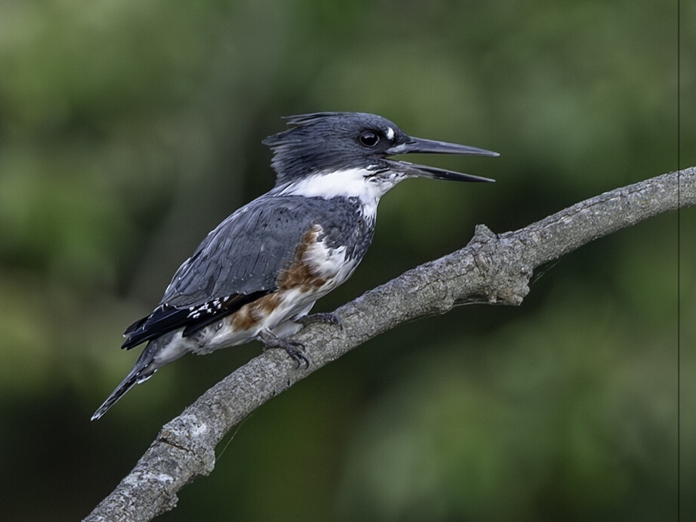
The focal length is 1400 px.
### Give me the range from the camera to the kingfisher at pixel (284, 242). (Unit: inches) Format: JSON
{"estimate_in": 34.1}

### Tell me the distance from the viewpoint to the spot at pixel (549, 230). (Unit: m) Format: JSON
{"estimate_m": 0.851}

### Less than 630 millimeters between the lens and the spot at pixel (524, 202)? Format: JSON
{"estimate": false}

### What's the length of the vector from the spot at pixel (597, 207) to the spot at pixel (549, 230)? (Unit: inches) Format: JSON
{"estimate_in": 1.3}

